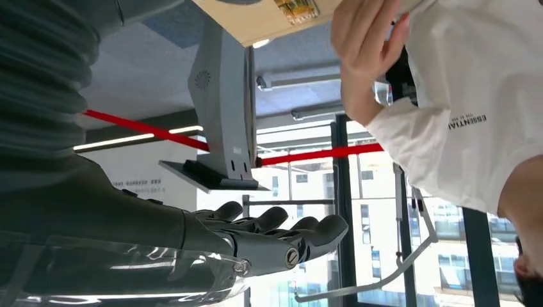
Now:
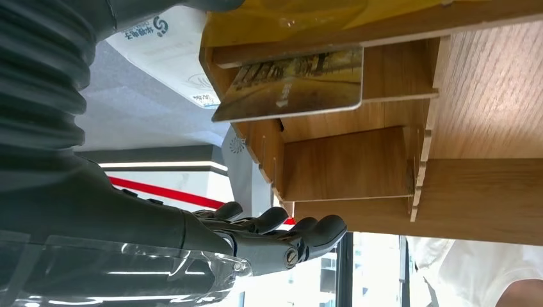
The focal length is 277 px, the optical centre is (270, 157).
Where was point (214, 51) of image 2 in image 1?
out of view
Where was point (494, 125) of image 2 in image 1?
out of view
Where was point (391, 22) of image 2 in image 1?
out of view
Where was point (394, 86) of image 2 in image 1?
out of view
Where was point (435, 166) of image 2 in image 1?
out of view
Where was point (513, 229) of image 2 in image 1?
out of view
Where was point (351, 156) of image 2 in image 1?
out of view
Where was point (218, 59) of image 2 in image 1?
out of view
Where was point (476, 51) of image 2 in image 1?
out of view
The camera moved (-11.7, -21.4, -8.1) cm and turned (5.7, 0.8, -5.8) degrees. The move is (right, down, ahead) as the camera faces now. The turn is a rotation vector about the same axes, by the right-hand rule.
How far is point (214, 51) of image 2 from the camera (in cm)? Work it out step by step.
Same point in image 1: out of view, so can't triangulate
Estimated depth ≈ 13.3 cm
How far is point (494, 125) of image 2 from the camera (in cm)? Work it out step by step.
Same point in image 1: out of view, so can't triangulate
Estimated depth ≈ 18.4 cm
